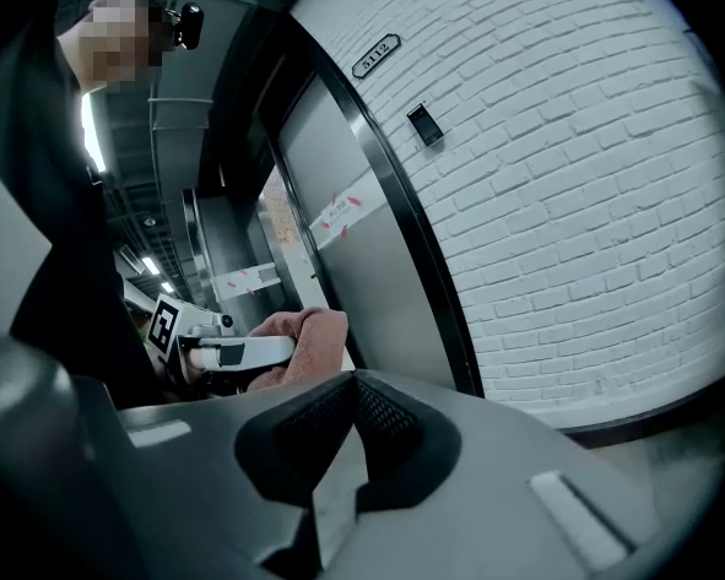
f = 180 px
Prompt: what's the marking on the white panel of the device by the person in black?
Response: It has a black and white square marker pattern, like a fiducial tag.

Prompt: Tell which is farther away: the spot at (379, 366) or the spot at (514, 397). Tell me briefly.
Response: the spot at (379, 366)

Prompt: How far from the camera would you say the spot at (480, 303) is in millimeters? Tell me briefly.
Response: Its depth is about 570mm.

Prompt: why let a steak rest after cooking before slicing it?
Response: Resting lets the juices settle back into the meat, so less runs out when you cut it.

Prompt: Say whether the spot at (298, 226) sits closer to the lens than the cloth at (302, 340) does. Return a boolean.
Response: false

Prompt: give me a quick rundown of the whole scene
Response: A wide-angle gripper view shows an indoor hallway with a metal door standing next to a painted brick wall with a number plate on it. On the left, a person in dark clothing with a blurred face is next to another gripper-like device that's holding a pinkish cloth. Ceiling lights run along the hallway behind them.

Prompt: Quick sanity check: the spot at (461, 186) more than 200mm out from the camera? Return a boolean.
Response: true

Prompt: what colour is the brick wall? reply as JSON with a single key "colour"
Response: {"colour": "white"}

